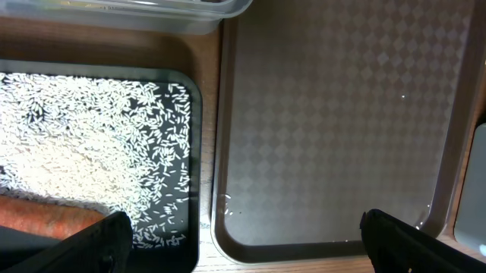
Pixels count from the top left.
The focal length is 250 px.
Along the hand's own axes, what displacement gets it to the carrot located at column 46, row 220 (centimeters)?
16.7 cm to the left, 8.2 cm down, 8.3 cm forward

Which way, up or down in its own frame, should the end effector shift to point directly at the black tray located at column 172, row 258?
down

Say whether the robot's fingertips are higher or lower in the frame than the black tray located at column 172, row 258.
higher

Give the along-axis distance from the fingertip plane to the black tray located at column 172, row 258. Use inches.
roughly 3.8 in

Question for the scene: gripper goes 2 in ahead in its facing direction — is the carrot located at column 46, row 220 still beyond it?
yep

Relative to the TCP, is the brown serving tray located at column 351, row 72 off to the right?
yep

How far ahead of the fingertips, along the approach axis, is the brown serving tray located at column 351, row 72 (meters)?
roughly 0.197 m

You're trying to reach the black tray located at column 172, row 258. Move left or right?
left

